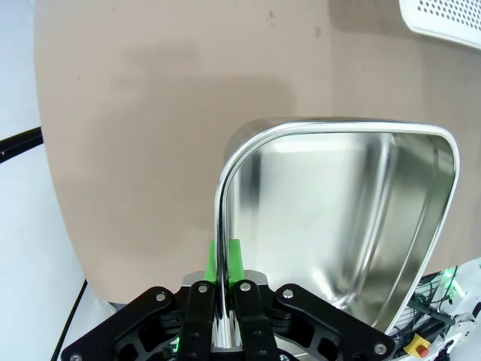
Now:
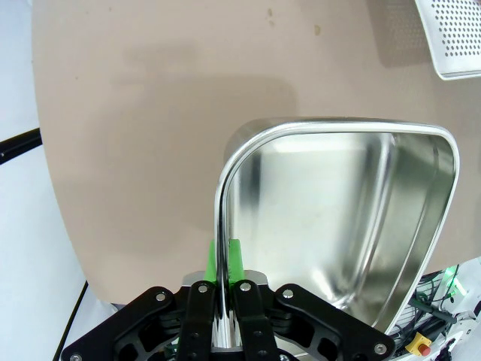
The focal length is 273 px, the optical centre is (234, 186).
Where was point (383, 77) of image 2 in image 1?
[383, 78]
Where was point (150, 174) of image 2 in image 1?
[150, 173]
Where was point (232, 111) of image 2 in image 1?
[232, 112]
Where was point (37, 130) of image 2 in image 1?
[39, 129]
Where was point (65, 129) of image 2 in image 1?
[66, 128]
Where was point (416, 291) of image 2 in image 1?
[415, 292]
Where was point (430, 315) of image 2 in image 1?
[428, 317]
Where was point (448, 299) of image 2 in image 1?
[446, 301]
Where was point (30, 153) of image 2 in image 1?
[31, 152]
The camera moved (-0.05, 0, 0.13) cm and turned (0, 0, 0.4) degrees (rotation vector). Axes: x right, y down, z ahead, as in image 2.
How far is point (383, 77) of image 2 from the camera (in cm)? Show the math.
In image 1: (383, 78)
Lens distortion: too large to triangulate
Depth by eye ≈ 28.9 cm
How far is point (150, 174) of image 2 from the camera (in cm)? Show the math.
In image 1: (150, 173)
Lens distortion: small
Corrected for the turn = (150, 173) rotated by (0, 0, -0.4) degrees = (150, 174)
Shift in x = 150 - 150 = 0 px, too small to triangulate
Depth by eye ≈ 33.8 cm
